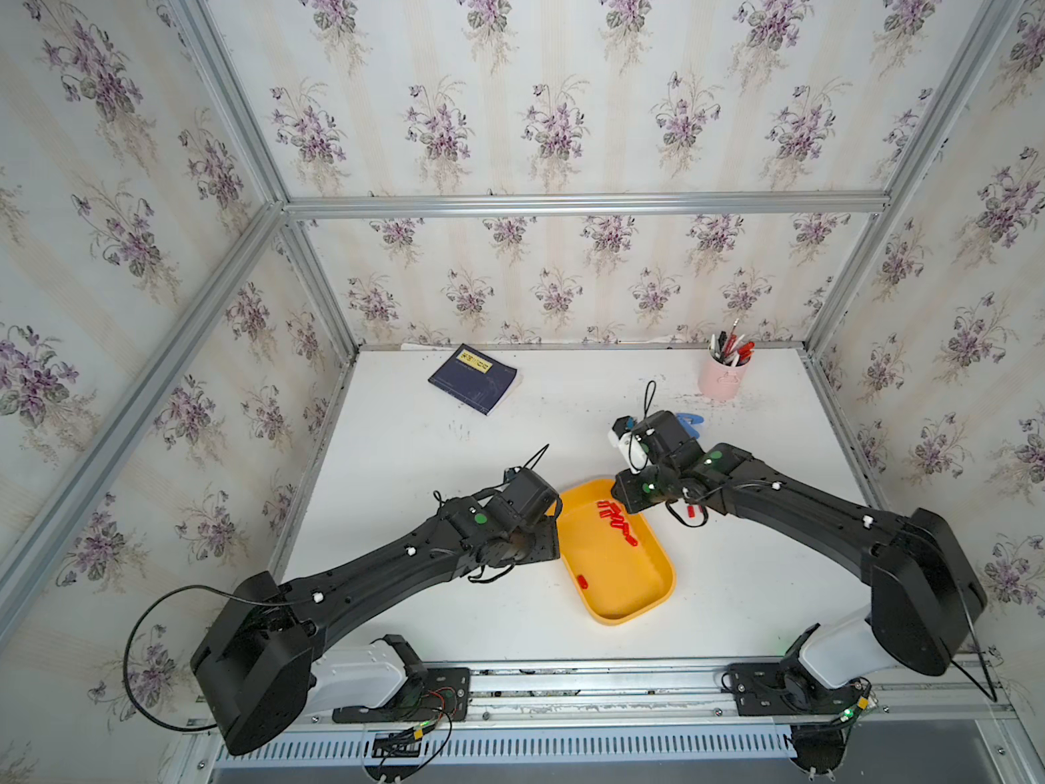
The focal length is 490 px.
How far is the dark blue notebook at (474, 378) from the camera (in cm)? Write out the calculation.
Edges: (460, 400), (487, 355)
Physical size ≈ 13.0 cm
Size in the image = sqrt((487 - 460)^2 + (400 - 355)^2) = 52 px
Distance = focal length * physical size / size in the image = 490 * 13.0 / 52 = 122.5 cm
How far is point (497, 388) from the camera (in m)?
1.123
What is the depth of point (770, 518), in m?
0.553
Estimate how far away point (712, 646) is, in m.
0.797
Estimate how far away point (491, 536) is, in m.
0.569
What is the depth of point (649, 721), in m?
0.731
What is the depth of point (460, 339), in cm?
123.8
